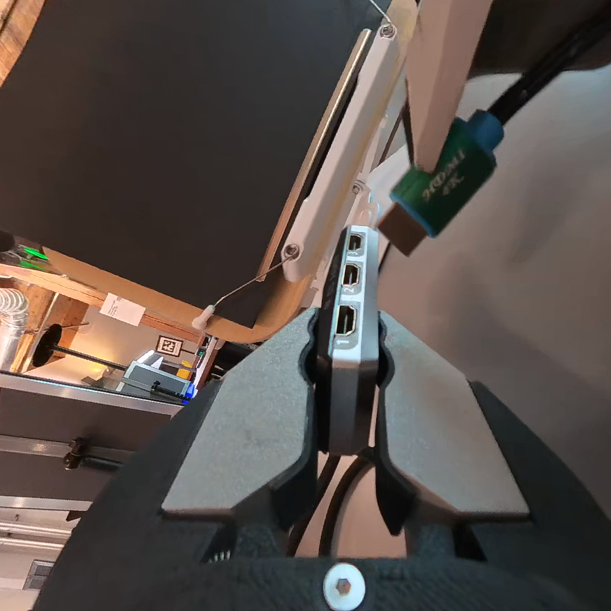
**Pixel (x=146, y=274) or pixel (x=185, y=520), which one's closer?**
That would be pixel (x=185, y=520).

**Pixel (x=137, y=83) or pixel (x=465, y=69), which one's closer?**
That would be pixel (x=465, y=69).

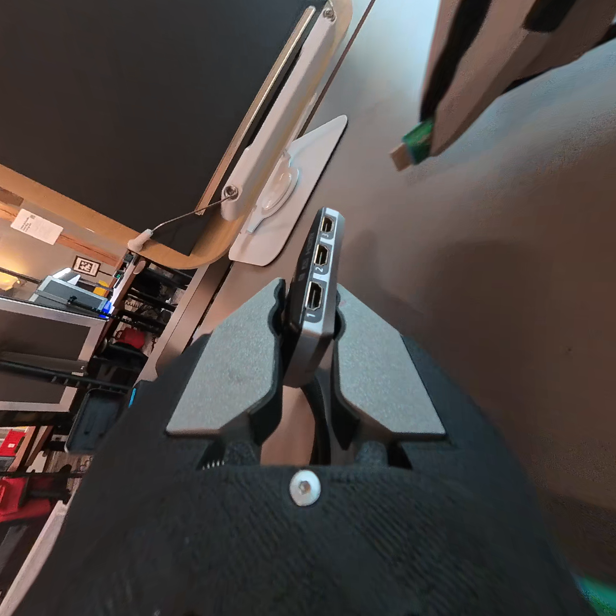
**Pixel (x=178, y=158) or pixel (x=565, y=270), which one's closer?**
That would be pixel (x=565, y=270).

